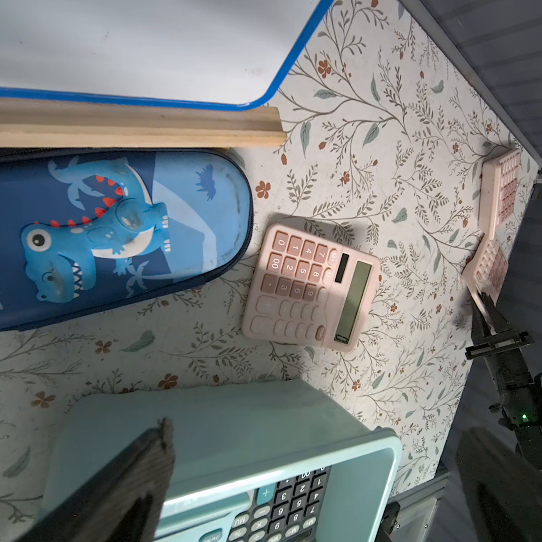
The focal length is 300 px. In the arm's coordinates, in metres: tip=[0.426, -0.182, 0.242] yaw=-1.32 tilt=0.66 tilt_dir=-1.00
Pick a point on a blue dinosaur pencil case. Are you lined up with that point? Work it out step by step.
Blue dinosaur pencil case: pixel (24, 240)
Spot straight below the gripper: (169, 282)
Offset right in the image ≈ -0.079 m
Offset up in the image ≈ 0.041 m
Image right, in the arm's axes = (cos(yaw), sin(yaw)) = (cos(-1.32), sin(-1.32)) = (0.248, -0.969)
Image up, in the arm's axes = (-sin(yaw), cos(yaw)) = (0.969, 0.248)
Move = offset right × image right + offset up × image up = -0.079 × (0.248, -0.969) + 0.041 × (0.969, 0.248) = (0.020, 0.087) m
Goal = tip + move = (0.426, -0.182) + (0.020, 0.087) = (0.446, -0.095) m
Length of the move = √(0.020² + 0.087²) = 0.089 m
Lined up (within 0.02 m)? 0.089 ≥ 0.02, so no
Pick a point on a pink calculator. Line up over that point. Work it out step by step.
Pink calculator: pixel (316, 279)
Spot straight below the gripper: (169, 282)
Offset right in the image ≈ 0.152 m
Offset up in the image ≈ -0.029 m
Image right, in the arm's axes = (cos(yaw), sin(yaw)) = (cos(-1.32), sin(-1.32)) = (0.248, -0.969)
Image up, in the arm's axes = (-sin(yaw), cos(yaw)) = (0.969, 0.248)
Move = offset right × image right + offset up × image up = 0.152 × (0.248, -0.969) + (-0.029) × (0.969, 0.248) = (0.010, -0.154) m
Goal = tip + move = (0.426, -0.182) + (0.010, -0.154) = (0.436, -0.336) m
Length of the move = √(0.010² + (-0.154)²) = 0.154 m
Lined up already (within 0.02 m)? 0.154 ≥ 0.02, so no
